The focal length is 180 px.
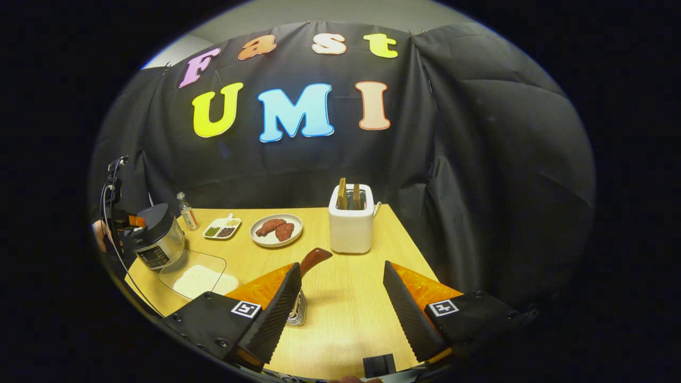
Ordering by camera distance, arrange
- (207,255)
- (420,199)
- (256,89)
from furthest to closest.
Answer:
1. (420,199)
2. (256,89)
3. (207,255)

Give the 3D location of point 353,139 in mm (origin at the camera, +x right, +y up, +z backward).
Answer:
(65, 315, -796)

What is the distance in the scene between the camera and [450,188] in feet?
2.382

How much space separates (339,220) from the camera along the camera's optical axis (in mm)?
437

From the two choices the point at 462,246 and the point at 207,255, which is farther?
the point at 462,246

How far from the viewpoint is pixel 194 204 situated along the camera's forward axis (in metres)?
0.742

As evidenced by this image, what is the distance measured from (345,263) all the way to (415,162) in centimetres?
70.2

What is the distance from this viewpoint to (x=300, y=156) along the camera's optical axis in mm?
784

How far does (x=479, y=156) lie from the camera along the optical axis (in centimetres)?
54.5

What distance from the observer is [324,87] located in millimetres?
673

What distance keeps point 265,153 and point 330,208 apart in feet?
1.717

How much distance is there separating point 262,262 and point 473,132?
1021mm

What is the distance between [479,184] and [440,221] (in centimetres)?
28.8

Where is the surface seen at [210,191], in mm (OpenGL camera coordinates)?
(-729, 23, -745)

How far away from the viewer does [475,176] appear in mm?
585

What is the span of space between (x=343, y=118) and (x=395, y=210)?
2.052 ft

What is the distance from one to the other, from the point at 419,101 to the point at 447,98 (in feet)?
0.574

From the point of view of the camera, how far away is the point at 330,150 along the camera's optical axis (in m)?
0.799

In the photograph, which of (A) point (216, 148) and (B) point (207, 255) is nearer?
(B) point (207, 255)

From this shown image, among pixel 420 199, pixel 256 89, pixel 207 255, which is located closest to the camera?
pixel 207 255

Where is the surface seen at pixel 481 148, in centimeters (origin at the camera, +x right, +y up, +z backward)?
(61.9, 23.3, -52.5)

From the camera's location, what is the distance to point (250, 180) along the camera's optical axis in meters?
0.779
